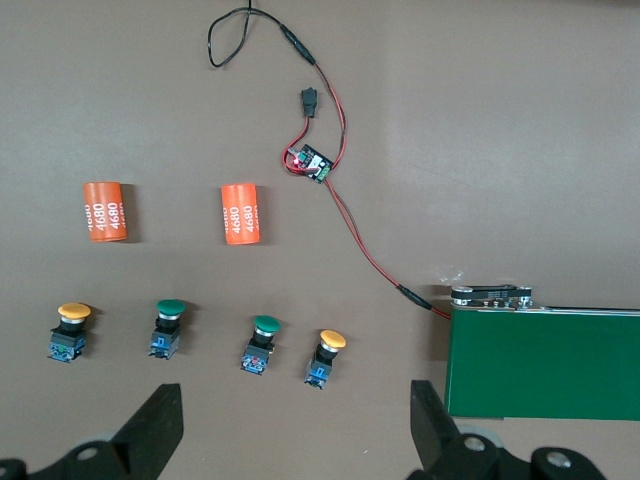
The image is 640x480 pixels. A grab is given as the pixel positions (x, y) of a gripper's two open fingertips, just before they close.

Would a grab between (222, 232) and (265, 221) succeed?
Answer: Yes

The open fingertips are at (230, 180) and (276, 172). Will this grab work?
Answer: No

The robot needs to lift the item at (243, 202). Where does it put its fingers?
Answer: [[220, 215], [266, 212]]

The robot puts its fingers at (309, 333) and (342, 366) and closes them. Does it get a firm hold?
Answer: Yes

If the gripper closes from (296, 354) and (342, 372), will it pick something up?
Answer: Yes

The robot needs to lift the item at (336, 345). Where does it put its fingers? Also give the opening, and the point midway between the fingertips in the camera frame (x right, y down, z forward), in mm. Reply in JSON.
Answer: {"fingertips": [[307, 349], [338, 359]], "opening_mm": 50, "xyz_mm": [0, 164, 577]}

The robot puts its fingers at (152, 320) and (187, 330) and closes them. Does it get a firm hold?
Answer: Yes

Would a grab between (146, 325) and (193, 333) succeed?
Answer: Yes

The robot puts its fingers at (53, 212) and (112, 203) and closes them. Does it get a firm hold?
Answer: No

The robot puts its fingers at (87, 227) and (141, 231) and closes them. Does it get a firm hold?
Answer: Yes

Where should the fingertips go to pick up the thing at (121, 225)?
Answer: [[109, 179], [113, 243]]

